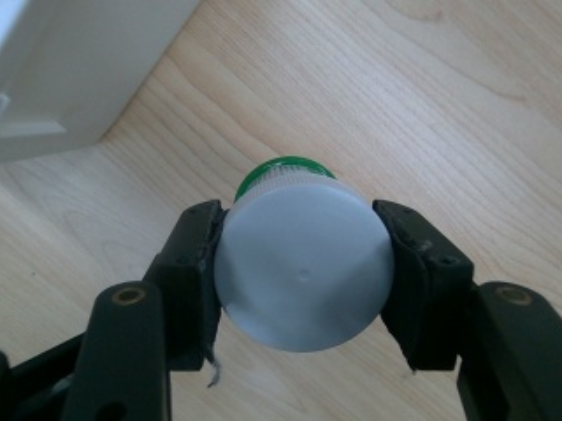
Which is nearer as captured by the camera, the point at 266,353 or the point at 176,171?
the point at 176,171

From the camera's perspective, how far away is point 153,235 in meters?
0.231

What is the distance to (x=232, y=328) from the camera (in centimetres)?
24.4

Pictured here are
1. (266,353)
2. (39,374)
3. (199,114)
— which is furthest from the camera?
(266,353)

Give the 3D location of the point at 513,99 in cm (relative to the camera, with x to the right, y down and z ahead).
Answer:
(12.7, -6.1, 21.2)

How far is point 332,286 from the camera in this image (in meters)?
0.085

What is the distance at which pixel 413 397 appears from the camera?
25.5 centimetres

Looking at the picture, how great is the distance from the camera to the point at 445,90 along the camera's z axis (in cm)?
21.1

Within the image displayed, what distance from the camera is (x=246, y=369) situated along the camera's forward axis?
0.250m

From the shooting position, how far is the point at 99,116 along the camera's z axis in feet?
0.606

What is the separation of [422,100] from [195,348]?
0.619 feet

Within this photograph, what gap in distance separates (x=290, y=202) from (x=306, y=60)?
0.149 metres

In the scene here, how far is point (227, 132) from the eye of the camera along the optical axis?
0.217 meters

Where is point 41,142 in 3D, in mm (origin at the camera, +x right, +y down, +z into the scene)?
(-95, -27, 147)

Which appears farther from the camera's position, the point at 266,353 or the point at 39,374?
the point at 266,353

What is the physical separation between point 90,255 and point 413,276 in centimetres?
21.4

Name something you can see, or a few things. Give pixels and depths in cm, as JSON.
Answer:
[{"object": "small white-capped bottle", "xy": [302, 264], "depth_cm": 8.4}]

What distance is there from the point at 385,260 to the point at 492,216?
0.569ft
